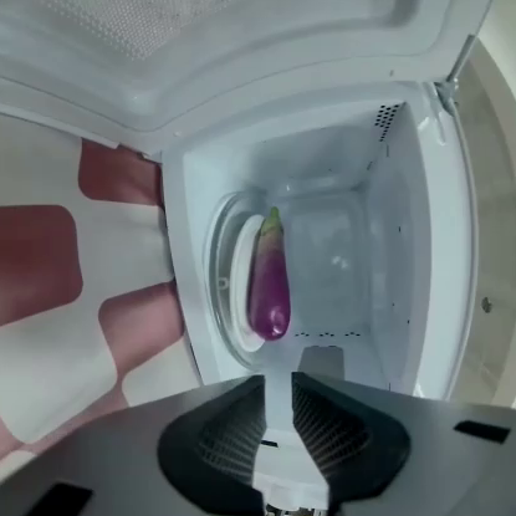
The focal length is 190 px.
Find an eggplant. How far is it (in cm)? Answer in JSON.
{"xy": [269, 292], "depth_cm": 20.3}
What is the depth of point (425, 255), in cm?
10.6
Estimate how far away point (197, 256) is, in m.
0.154
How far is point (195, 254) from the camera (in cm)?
15.3
